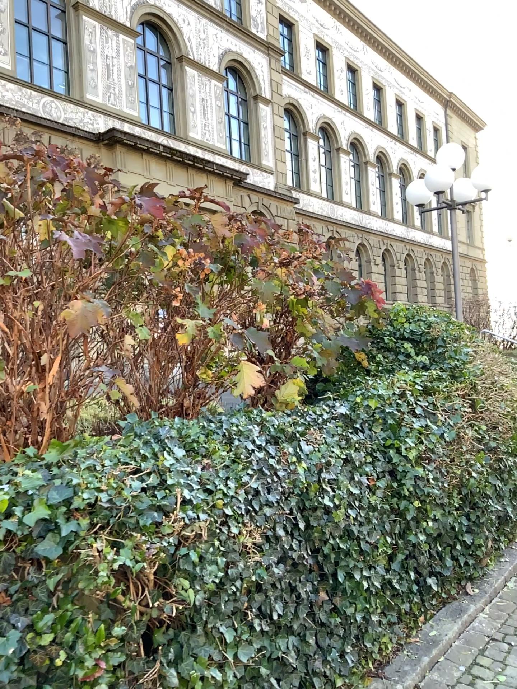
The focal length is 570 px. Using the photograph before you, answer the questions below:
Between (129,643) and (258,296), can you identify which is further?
(258,296)

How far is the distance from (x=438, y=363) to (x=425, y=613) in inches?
69.0

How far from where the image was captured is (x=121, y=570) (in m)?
1.70

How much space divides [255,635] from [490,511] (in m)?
2.50

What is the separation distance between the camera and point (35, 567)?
1.65m

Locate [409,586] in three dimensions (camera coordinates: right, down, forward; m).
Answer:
(0.83, 1.37, 3.14)

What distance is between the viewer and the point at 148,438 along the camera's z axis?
2.28 metres

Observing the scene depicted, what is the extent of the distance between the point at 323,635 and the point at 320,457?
773 millimetres

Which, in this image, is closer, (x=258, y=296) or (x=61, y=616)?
(x=61, y=616)

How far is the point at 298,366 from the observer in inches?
136

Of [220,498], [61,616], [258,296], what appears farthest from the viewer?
[258,296]

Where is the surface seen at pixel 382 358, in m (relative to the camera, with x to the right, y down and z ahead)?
(0.95, 0.16, 4.35)

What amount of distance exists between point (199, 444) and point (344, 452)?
90 cm

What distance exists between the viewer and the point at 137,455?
2117mm

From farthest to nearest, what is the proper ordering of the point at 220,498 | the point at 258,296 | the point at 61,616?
the point at 258,296 → the point at 220,498 → the point at 61,616

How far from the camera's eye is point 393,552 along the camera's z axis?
10.0 ft

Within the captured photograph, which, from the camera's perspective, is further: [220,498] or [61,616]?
[220,498]

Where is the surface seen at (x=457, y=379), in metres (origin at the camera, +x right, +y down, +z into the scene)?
(1.46, 0.31, 4.16)

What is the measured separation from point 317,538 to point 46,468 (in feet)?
4.10

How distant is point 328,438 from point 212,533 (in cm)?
111

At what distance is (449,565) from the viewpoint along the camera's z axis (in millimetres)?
3617

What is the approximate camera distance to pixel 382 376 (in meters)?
3.87

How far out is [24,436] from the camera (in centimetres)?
269
